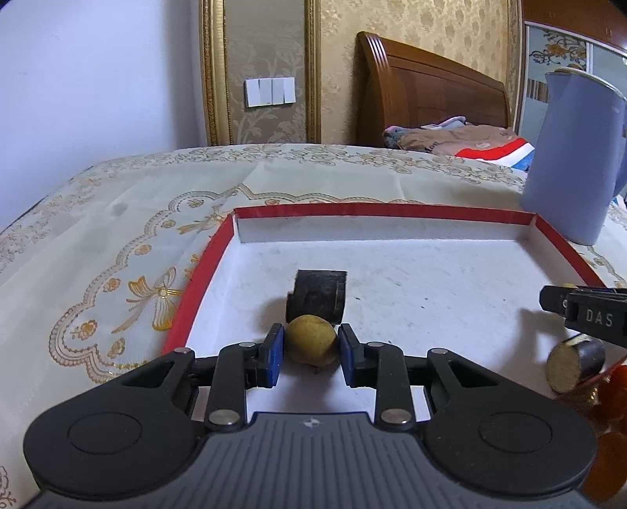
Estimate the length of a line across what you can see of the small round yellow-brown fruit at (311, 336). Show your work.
Real size ≈ 2.6 cm
Edges: (311, 314), (311, 365)
Size in pixels = 365 - 314 = 51 px
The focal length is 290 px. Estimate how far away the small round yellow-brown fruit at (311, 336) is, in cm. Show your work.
Distance = focal length × real size / size in pixels = 290 × 2.6 / 51 = 14.8 cm
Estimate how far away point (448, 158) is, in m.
0.519
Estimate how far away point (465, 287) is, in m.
0.211
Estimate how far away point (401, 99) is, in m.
1.071
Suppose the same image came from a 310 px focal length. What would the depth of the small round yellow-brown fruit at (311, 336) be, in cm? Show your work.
Distance = focal length × real size / size in pixels = 310 × 2.6 / 51 = 15.8 cm
